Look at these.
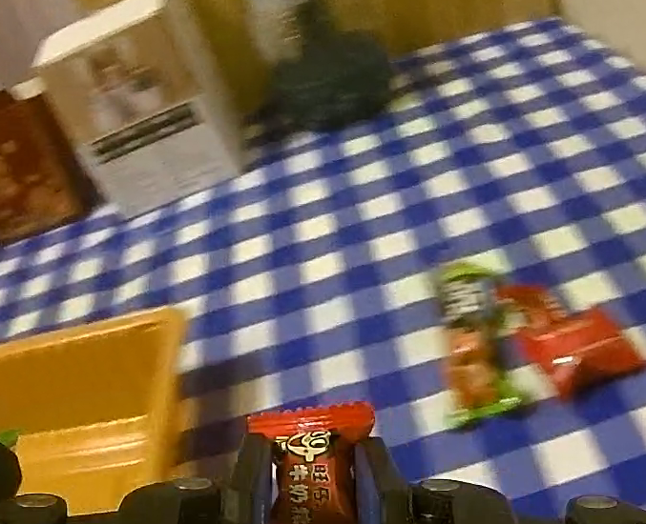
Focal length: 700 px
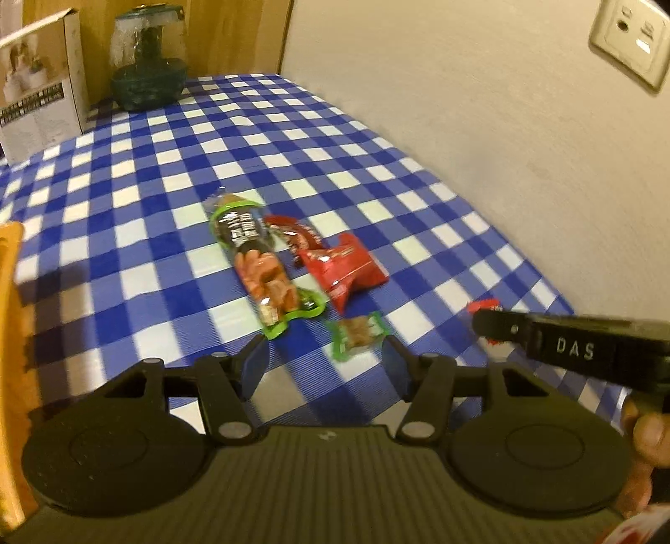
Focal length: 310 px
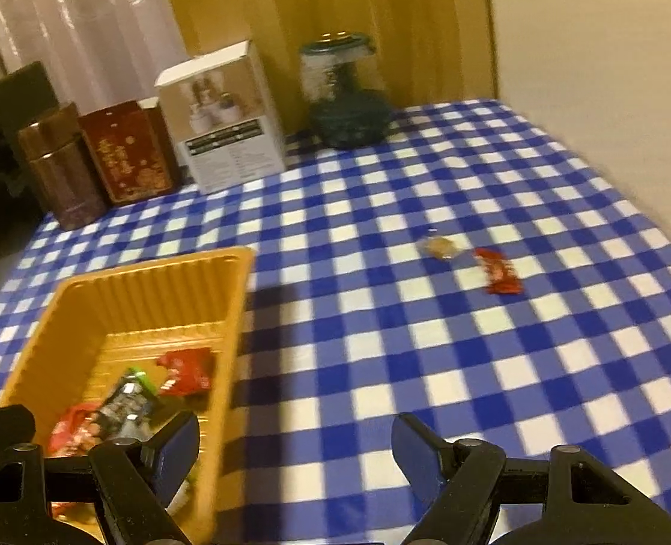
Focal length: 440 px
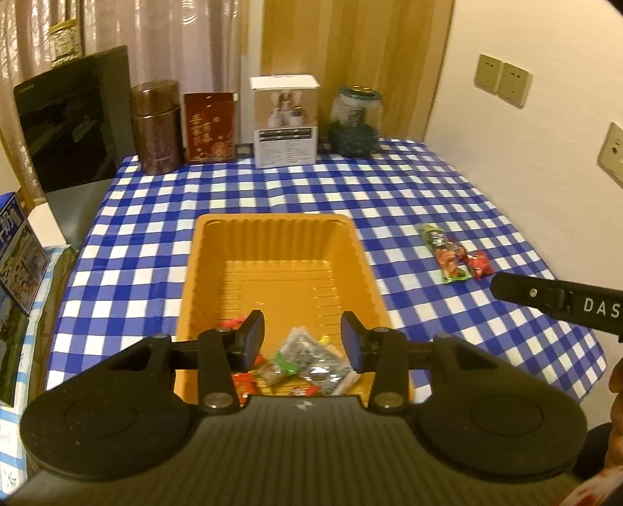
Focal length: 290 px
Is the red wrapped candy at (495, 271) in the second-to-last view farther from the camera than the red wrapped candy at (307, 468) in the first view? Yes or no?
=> yes
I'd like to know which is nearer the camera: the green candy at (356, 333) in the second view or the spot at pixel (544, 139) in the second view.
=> the green candy at (356, 333) in the second view
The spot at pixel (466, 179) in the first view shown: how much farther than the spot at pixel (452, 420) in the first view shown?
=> 17.8 cm
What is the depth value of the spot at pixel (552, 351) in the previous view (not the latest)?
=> 31.5 cm
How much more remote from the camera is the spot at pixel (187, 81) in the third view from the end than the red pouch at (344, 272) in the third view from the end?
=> 25.4 cm
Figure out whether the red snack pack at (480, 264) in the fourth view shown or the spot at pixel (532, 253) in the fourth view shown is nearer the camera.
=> the red snack pack at (480, 264) in the fourth view shown
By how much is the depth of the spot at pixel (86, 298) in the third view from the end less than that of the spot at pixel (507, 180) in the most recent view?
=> 36.0 cm
